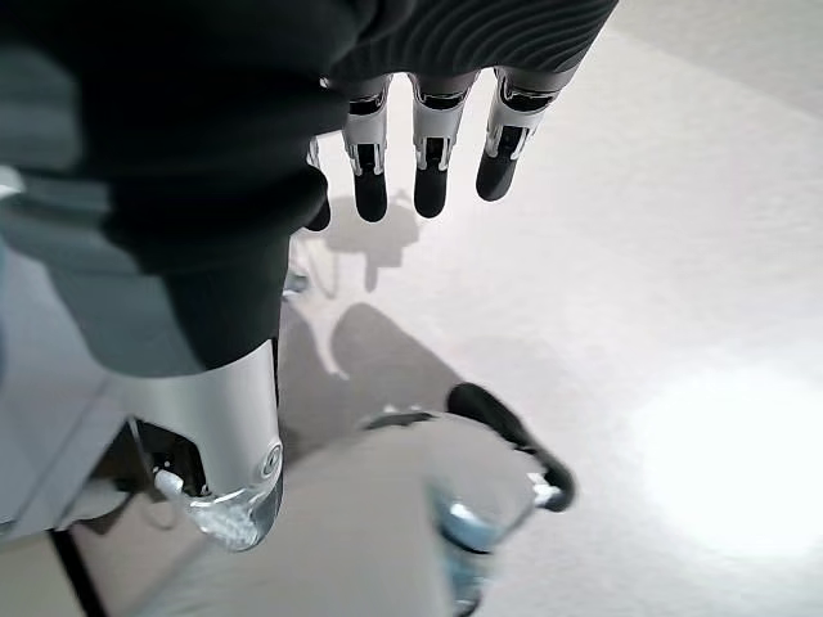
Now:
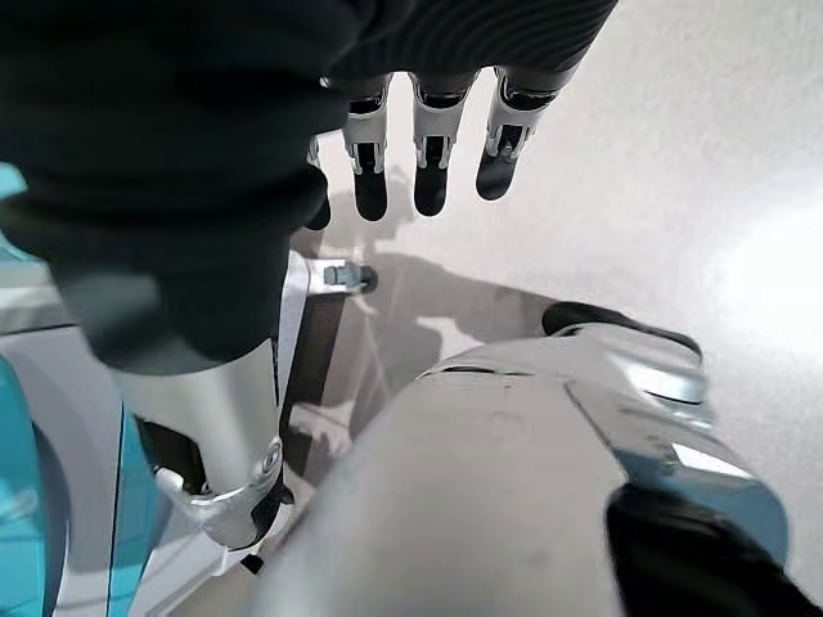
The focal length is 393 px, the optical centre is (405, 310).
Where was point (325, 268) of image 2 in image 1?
hidden
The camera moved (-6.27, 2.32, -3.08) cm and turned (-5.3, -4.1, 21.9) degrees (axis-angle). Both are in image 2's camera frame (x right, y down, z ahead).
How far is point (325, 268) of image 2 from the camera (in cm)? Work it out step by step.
In image 1: hidden, so can't triangulate
Depth ≈ 67.7 cm
